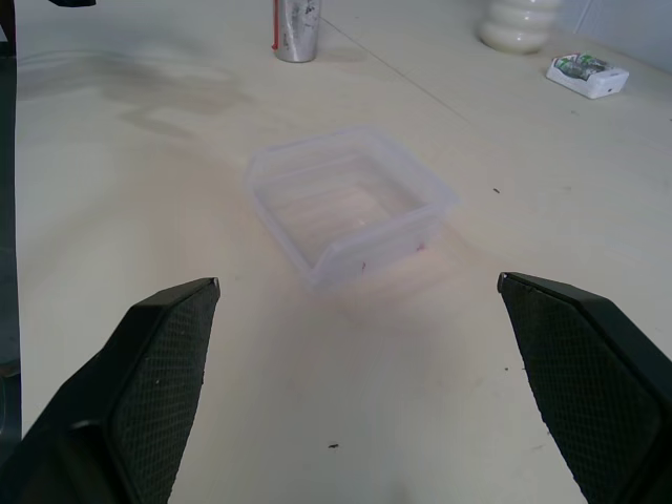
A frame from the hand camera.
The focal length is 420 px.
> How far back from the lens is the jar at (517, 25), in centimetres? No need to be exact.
55 centimetres
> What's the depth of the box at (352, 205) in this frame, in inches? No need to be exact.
12 inches
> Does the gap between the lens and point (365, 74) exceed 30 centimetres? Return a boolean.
true
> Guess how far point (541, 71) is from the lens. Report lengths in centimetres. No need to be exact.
56 centimetres
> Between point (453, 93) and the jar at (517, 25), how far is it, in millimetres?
181 millimetres
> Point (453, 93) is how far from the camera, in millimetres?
478 millimetres
